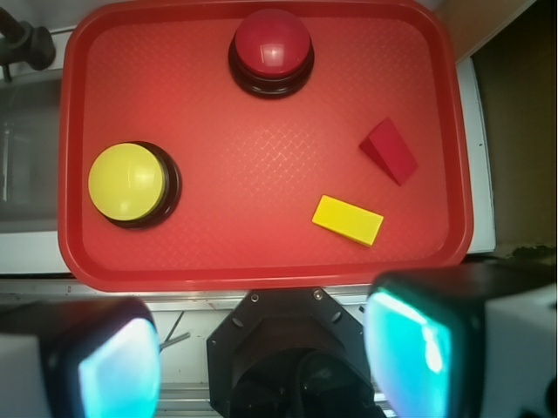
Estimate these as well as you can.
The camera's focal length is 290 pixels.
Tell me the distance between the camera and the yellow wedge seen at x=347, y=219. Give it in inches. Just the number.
10.9

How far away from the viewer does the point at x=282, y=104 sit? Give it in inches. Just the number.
11.7

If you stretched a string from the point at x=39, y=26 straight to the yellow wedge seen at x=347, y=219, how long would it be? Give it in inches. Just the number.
16.0

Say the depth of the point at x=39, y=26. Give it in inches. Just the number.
11.6

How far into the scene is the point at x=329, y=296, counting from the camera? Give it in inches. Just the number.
10.8

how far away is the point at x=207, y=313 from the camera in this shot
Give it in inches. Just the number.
11.8

